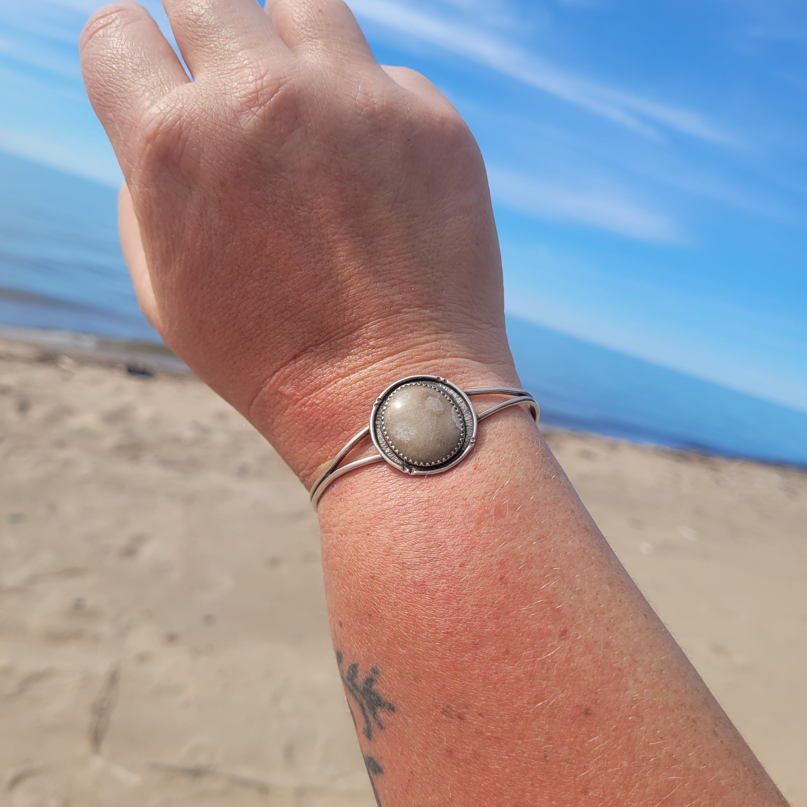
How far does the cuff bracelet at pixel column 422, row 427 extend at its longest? 0.058 metres, roughly.
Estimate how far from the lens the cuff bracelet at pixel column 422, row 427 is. Roughly 0.205 metres.
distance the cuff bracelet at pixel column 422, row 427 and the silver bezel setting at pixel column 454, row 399 Close to 0.016 metres.
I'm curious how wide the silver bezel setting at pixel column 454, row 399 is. It measures about 0.026 metres.
